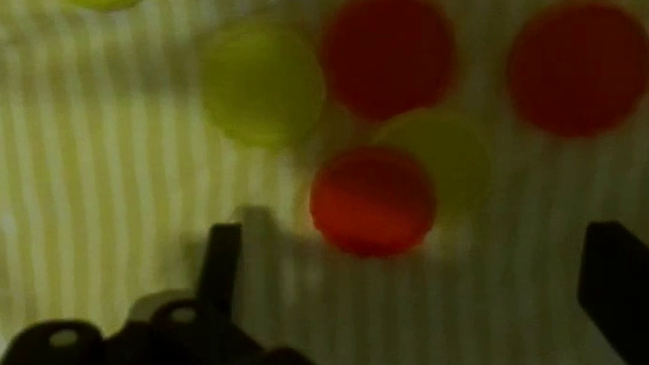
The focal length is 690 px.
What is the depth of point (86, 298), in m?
0.20
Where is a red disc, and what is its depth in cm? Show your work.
Location: (387, 50)
Endpoints: (325, 70), (452, 33)
Size in the image = √((452 - 325)² + (70 - 33)²) = 132 px
Physical size ≈ 3.2 cm
Distance from the camera = focal length · physical size / size in the image = 690 · 3.2 / 132 = 16.7 cm
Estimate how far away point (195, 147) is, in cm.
18.3
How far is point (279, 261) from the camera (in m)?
0.19
